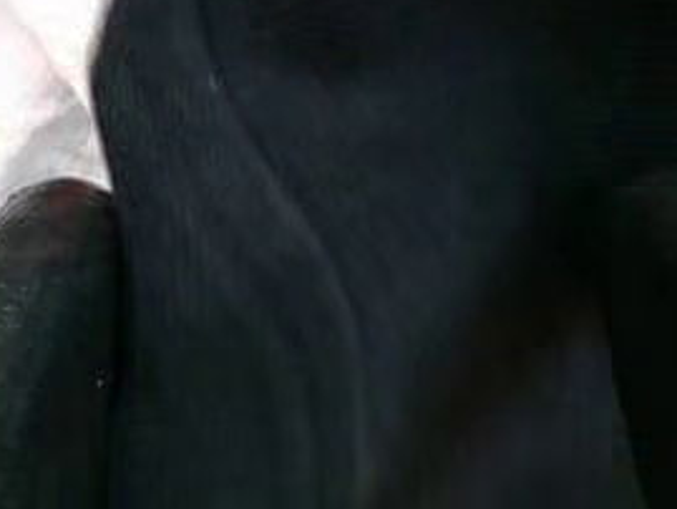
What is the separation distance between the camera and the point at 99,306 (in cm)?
7.7

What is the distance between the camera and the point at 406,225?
9.0cm

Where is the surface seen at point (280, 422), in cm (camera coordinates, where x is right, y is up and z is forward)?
(-0.5, -1.3, 8.5)

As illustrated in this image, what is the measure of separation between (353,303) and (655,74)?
0.117ft

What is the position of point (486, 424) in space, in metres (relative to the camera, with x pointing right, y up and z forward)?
(0.015, -0.017, 0.107)

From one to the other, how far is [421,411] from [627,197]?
0.089ft

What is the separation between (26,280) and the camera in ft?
0.24

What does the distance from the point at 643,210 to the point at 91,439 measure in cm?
5.0

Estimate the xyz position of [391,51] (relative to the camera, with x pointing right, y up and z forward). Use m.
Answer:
(0.005, 0.017, 0.087)

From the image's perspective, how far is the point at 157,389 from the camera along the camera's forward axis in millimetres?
83

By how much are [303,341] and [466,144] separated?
0.02m

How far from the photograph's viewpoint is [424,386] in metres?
0.10

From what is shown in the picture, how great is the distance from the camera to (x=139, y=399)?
0.08 meters

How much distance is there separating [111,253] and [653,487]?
0.05 metres

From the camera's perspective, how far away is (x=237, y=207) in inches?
3.24

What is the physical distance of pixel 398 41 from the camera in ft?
0.28

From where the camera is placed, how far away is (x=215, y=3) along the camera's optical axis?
0.08 metres

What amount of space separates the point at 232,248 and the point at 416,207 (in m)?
0.02
